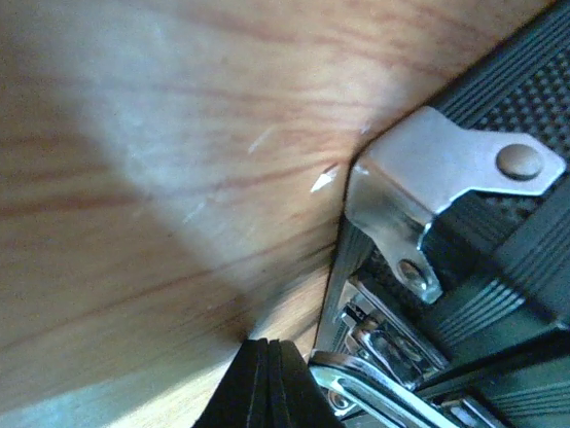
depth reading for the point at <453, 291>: 6.2 cm
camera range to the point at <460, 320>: 6.6 cm
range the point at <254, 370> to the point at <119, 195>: 5.2 cm
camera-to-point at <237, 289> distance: 6.4 cm
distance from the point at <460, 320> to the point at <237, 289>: 3.6 cm
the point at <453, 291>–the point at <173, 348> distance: 4.4 cm
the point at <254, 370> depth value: 7.3 cm
